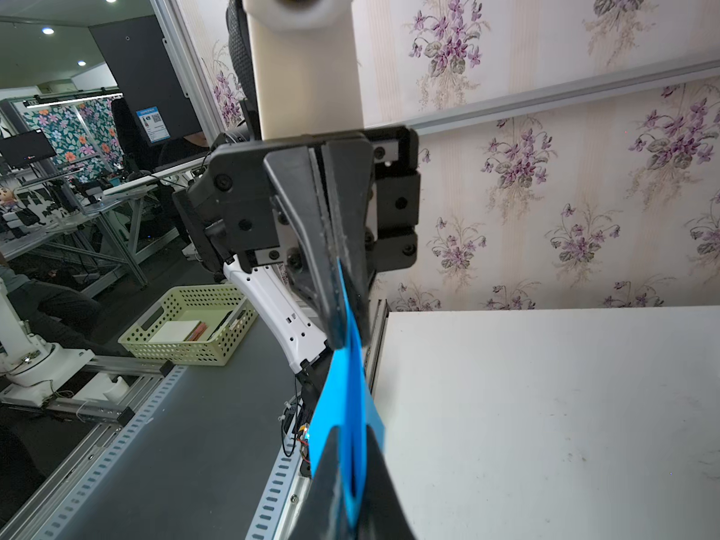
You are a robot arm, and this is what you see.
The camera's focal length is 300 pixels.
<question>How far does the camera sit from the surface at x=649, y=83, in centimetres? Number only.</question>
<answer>46.5</answer>
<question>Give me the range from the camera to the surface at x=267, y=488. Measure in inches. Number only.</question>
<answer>18.1</answer>
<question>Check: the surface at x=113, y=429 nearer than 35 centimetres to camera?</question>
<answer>Nope</answer>
